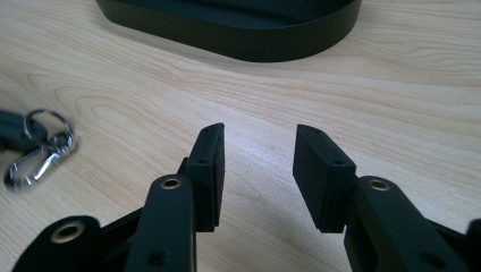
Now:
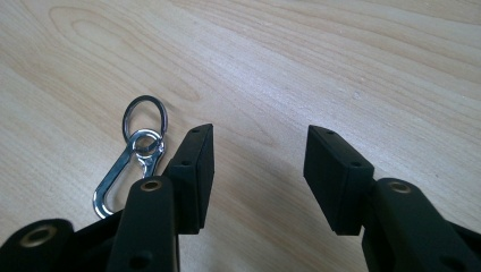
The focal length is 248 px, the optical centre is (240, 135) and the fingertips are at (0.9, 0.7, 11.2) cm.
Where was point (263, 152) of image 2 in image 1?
[252, 207]
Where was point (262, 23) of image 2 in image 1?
[248, 96]
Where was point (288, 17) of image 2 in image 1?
[270, 90]
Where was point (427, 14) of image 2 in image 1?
[387, 79]
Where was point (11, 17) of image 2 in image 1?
[45, 107]
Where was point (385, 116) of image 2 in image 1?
[365, 166]
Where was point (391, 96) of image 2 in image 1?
[369, 148]
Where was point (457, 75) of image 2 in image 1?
[425, 126]
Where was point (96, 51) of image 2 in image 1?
[109, 128]
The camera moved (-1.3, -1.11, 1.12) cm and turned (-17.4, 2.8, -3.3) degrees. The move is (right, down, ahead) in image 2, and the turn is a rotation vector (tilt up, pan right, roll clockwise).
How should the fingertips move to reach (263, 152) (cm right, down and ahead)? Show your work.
In image 1: (252, 207)
Lens distortion: small
Corrected for the turn = (252, 207) rotated by (17.4, -2.8, 3.3) degrees = (238, 130)
Shift in x = 238 - 263 = -25 px
Pixels from centre = 238 - 240 = -2 px
Depth = (focal length × move right - pixels from centre × move ahead) / shift = (248 × (-1.3) - (-2) × 1.12) / (-25) = (-322.4 - (-2.24)) / (-25) = -320.16 / (-25) = 12.8 cm
Right of the camera = (x - centre x) × depth / focal length = (263 - 240) × 12.8 / 248 = 1.2 cm
Down from the camera = (y - centre y) × depth / focal length = (152 - 135) × 12.8 / 248 = 0.9 cm
Offset = (right, down, depth) - fingertips = (1.2, 0.9, 12.8) - (0.9, 0.7, 11.2) = (0.3, 0.2, 1.6) cm
Between the fingers? maybe
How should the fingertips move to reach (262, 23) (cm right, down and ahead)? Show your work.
In image 1: (248, 96)
Lens distortion: small
Corrected for the turn = (248, 96) rotated by (17.4, -2.8, 3.3) degrees = (241, 13)
Shift in x = 241 - 262 = -21 px
Pixels from centre = 241 - 240 = 1 px
Depth = (focal length × move right - pixels from centre × move ahead) / shift = (248 × (-1.3) - 1 × 1.12) / (-21) = (-322.4 - 1.12) / (-21) = -323.52 / (-21) = 15.4 cm
Right of the camera = (x - centre x) × depth / focal length = (262 - 240) × 15.4 / 248 = 1.4 cm
Down from the camera = (y - centre y) × depth / focal length = (23 - 135) × 15.4 / 248 = -7.0 cm
Offset = (right, down, depth) - fingertips = (1.4, -7.0, 15.4) - (0.9, 0.7, 11.2) = (0.5, -7.7, 4.2) cm
Between the fingers? no
